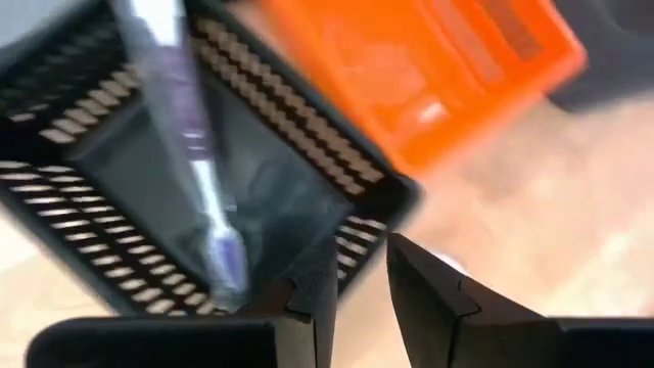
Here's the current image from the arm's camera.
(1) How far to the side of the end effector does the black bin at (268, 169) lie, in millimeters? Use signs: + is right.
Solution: -44
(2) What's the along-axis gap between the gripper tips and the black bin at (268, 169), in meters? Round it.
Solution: 0.08
